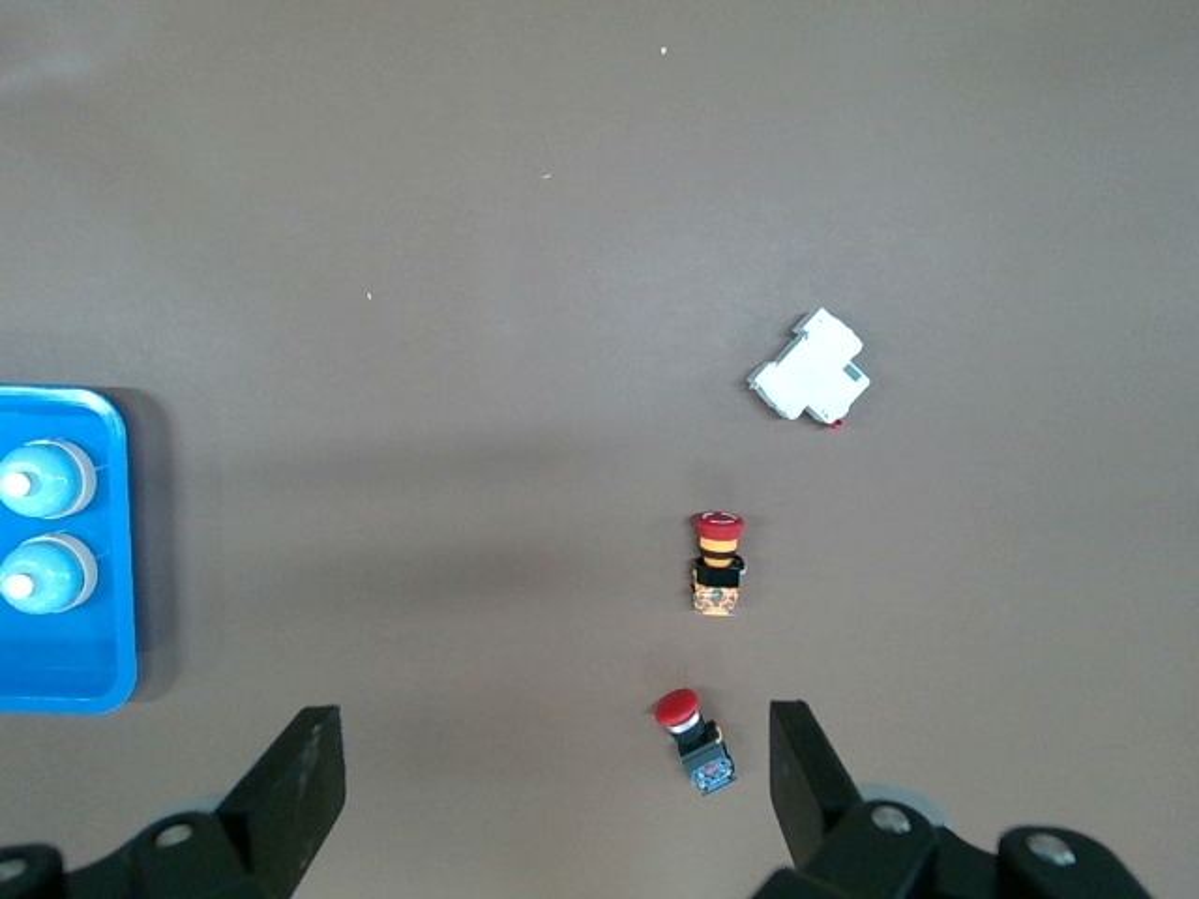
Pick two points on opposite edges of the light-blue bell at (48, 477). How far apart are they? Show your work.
Real size ≈ 5.9 cm
Edges: (48, 441), (48, 517)
Size in the image = 517 - 441 = 76 px
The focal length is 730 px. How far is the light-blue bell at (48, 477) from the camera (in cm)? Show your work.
Distance from the camera = focal length × real size / size in the image = 730 × 5.9 / 76 = 56.7 cm
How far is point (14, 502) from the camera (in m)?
0.544
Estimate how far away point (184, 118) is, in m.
0.555
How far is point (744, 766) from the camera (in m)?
0.608
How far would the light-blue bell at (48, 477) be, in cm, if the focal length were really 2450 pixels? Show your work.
Distance from the camera = focal length × real size / size in the image = 2450 × 5.9 / 76 = 190.2 cm
